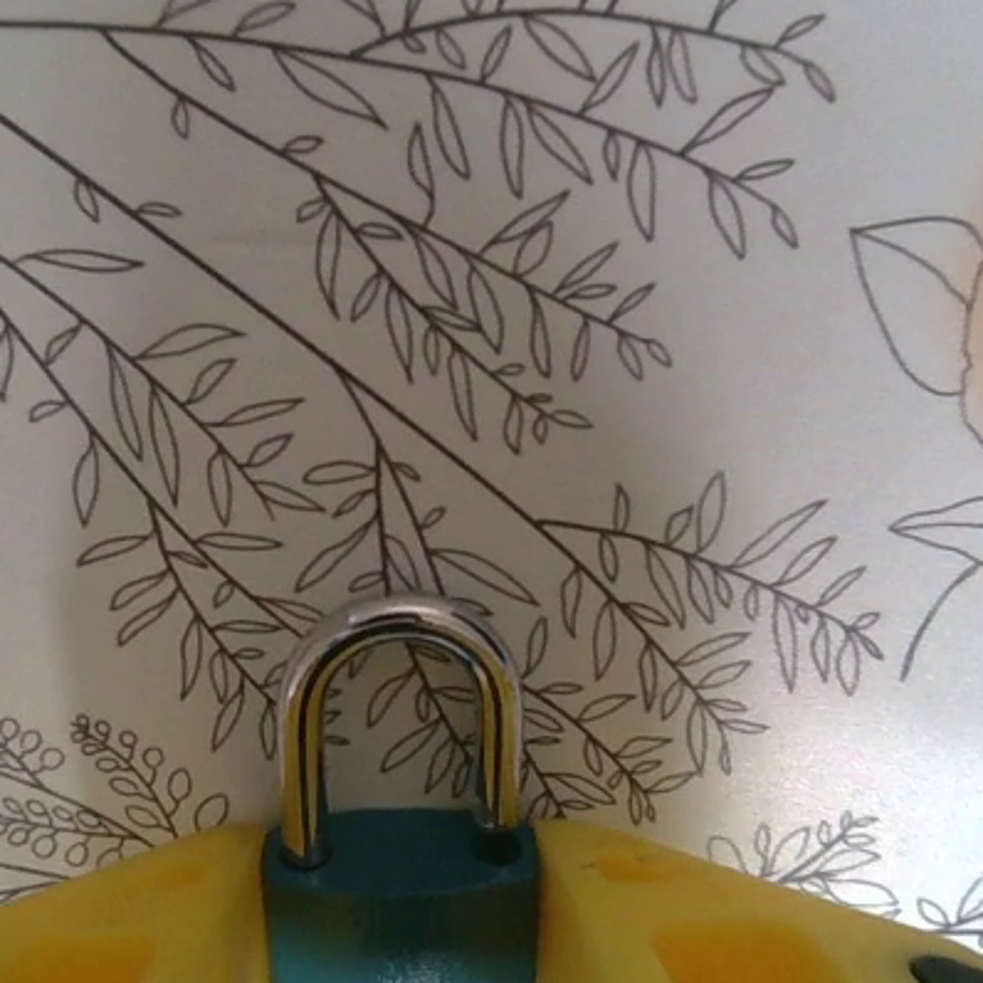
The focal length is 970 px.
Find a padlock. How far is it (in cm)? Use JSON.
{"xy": [401, 907], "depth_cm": 8.3}
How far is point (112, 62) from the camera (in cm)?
7.1
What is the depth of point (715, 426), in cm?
8.0
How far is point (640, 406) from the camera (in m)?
0.08
